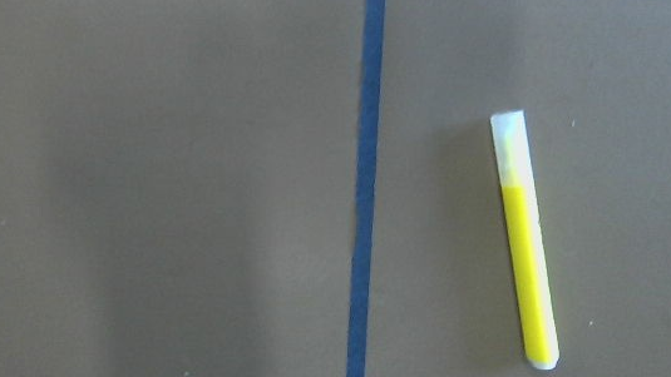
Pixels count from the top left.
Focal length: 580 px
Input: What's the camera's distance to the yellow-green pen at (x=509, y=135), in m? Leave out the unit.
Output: 0.291
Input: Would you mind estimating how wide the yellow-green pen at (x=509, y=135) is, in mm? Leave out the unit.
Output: 15
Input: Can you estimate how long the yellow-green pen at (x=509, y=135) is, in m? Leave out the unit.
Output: 0.134
